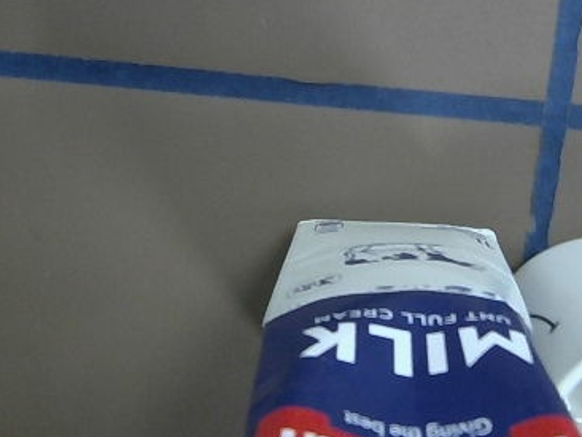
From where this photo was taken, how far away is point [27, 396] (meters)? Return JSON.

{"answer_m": 0.322}

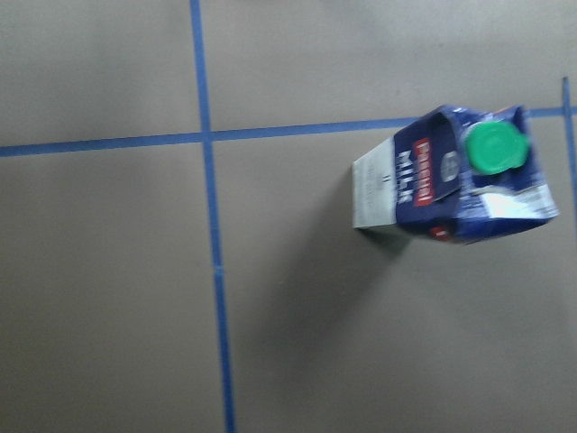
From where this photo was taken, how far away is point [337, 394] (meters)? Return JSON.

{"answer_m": 0.427}

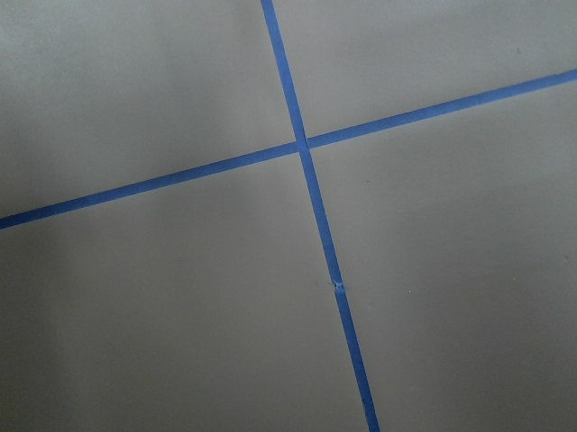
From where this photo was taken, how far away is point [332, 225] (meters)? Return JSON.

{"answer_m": 0.382}

